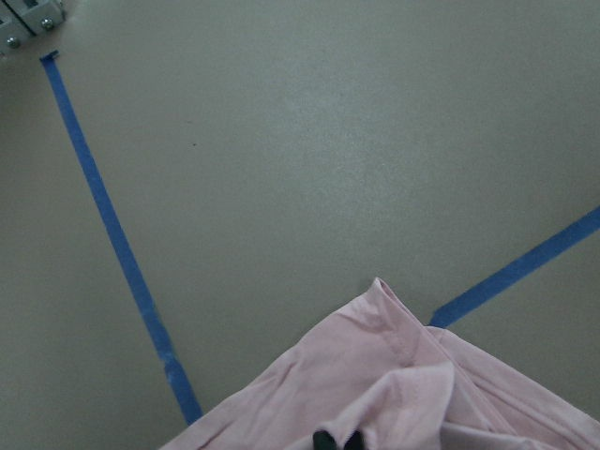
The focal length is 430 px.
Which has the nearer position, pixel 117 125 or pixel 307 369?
pixel 307 369

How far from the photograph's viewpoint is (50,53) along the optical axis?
0.37 metres

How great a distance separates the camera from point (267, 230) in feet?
0.89

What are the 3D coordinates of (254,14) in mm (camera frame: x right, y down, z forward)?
(-38, -169, 351)

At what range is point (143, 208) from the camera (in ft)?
0.95

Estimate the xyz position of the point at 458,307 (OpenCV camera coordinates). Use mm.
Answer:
(85, 45, 233)

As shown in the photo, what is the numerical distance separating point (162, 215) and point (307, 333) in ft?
0.41

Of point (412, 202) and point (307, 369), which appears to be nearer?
point (307, 369)

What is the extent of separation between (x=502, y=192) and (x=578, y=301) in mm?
71

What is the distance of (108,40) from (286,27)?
15.4cm

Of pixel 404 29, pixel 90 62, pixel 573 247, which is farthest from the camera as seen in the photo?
pixel 90 62

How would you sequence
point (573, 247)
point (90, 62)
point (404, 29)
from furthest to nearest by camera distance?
point (90, 62), point (404, 29), point (573, 247)

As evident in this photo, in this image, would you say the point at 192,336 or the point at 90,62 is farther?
the point at 90,62

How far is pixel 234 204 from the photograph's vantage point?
0.923ft

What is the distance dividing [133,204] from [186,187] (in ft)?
0.12

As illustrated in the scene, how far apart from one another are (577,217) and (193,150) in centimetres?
24.3

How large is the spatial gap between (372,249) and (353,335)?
0.05 m

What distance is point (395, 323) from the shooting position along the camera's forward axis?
0.23 meters

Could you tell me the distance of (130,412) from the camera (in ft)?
0.78

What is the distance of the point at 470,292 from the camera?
0.23 metres

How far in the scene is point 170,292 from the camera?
26.4cm

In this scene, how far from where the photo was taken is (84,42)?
1.213 ft

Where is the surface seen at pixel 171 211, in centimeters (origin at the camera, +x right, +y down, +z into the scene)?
(-8.6, -0.8, 28.7)
